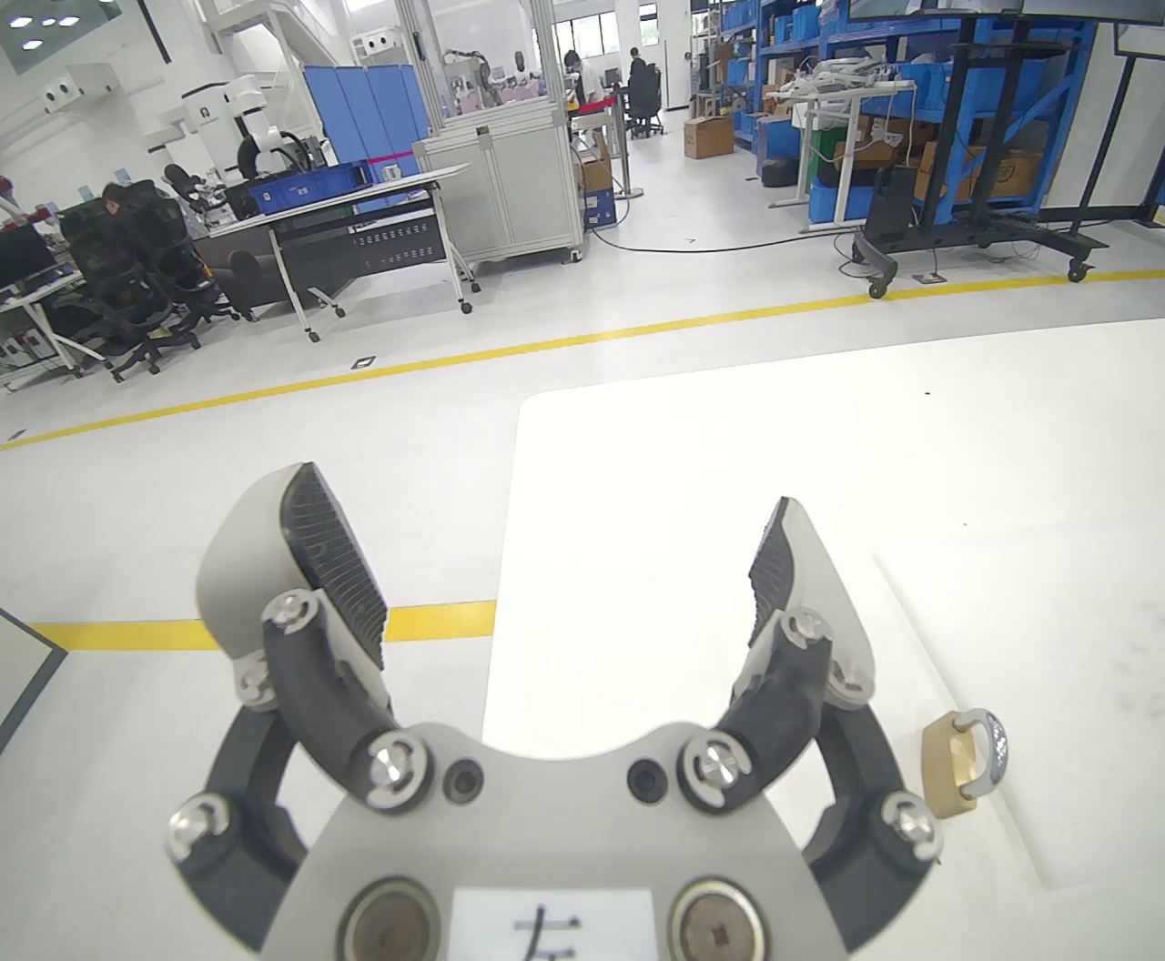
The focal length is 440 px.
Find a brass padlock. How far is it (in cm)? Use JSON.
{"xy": [951, 768], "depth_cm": 19.4}
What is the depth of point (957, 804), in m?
0.188
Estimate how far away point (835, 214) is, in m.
2.481
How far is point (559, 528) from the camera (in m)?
0.371
